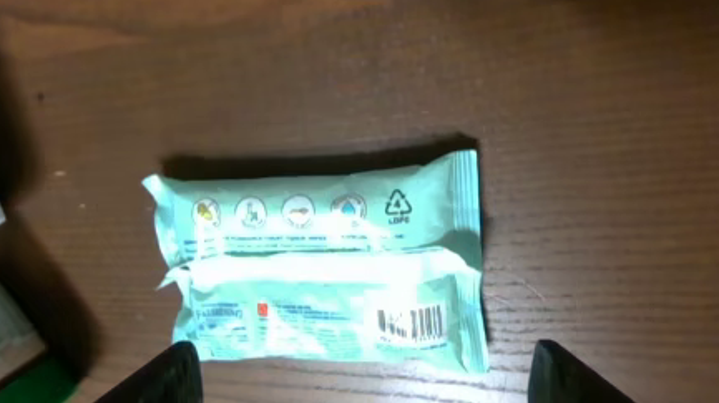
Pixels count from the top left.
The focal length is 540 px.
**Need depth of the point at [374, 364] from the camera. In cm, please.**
roughly 23.1cm

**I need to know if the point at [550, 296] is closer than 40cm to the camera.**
yes

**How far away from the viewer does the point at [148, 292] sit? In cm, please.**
roughly 25.0cm

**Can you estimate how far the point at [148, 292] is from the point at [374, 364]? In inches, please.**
roughly 4.3in

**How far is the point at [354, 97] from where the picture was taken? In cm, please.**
roughly 20.4cm

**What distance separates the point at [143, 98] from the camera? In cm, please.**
roughly 22.5cm

